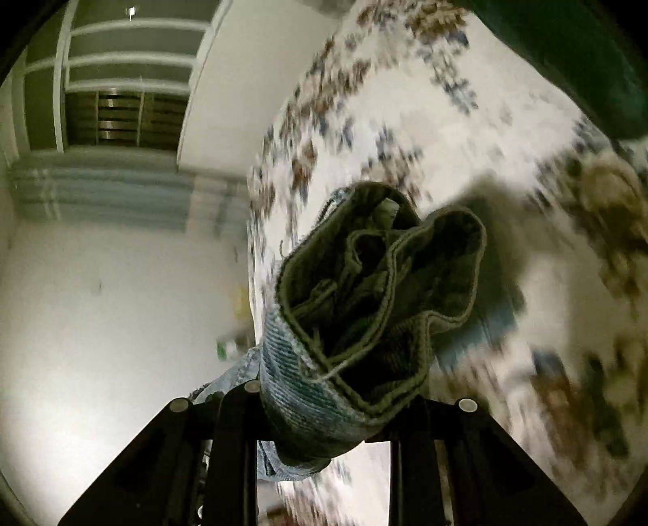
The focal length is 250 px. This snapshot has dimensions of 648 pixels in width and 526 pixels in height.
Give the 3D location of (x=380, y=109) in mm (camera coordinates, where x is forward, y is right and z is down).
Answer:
(450, 131, -367)

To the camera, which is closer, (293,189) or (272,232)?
(293,189)

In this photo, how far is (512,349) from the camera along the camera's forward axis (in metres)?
0.231

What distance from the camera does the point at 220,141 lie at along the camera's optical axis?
1434 mm

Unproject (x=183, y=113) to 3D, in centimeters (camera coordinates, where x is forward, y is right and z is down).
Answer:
(133.1, -101.2, -118.9)

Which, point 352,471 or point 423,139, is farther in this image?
point 352,471

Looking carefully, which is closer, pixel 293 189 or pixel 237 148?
pixel 293 189

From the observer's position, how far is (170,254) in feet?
6.414

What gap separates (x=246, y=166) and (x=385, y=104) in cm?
149.9

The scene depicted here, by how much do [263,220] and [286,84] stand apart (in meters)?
0.863

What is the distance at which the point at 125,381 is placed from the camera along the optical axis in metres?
1.337

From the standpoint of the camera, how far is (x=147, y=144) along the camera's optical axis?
4.839 ft

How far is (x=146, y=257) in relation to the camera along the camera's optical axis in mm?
1802

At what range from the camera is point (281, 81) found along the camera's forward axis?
1.094 meters

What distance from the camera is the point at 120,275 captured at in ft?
5.285

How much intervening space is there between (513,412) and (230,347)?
1681mm

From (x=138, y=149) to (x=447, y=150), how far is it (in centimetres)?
216.9

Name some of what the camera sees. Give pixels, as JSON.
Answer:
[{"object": "jeans", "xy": [365, 308]}]
